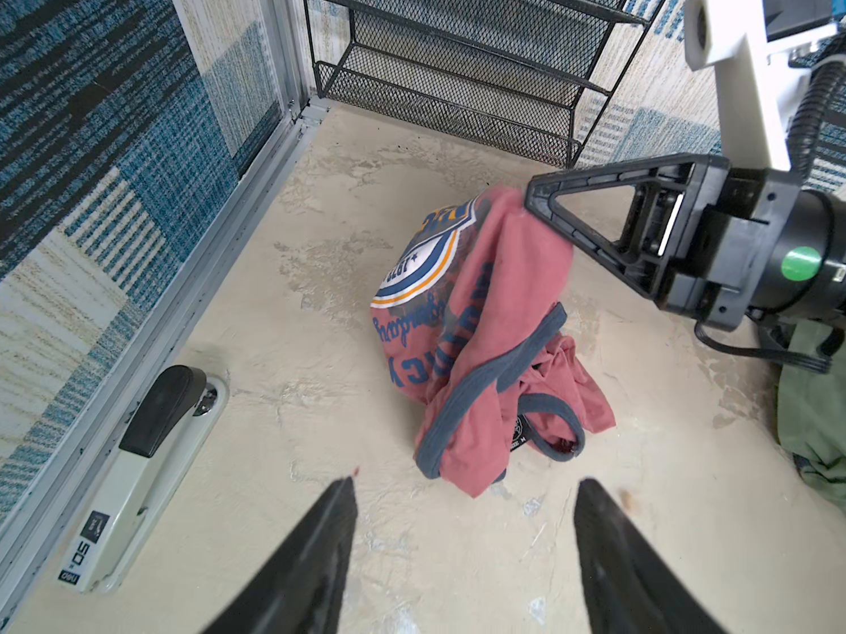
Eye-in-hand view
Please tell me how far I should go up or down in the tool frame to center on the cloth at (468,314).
3.1 cm down

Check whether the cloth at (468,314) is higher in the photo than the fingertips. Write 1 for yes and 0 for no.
1

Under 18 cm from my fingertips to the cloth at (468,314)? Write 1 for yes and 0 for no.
1

